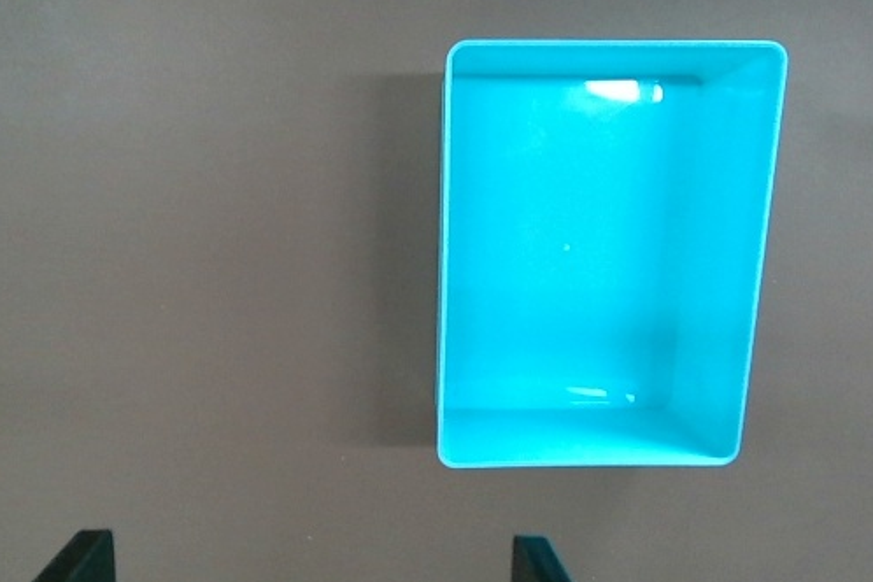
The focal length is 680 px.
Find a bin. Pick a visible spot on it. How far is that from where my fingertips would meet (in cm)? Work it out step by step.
Where the fingertips would meet: pixel (318, 549), depth ≈ 16.4 cm
Bin: pixel (603, 249), depth ≈ 60.3 cm
Ahead = object depth - fingertip depth = 60.3 - 16.4 = 43.9 cm
Right of the fingertips ≈ 22.5 cm
Down from the fingertips ≈ -10.7 cm
Total distance = √(ahead² + right² + down²) = √(43.9² + 22.5² + (-10.7)²) = 50.5 cm
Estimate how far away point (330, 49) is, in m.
0.569
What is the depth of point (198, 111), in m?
0.579
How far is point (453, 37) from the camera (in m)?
0.568
